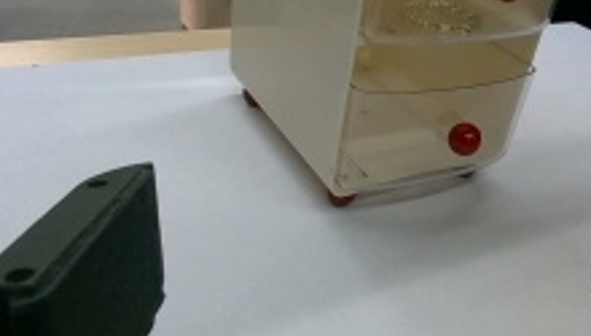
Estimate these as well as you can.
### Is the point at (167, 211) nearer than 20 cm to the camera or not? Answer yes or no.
No

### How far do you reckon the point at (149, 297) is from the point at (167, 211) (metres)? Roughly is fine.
That's roughly 0.22 m.

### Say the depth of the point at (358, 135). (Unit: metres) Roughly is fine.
0.29 m.

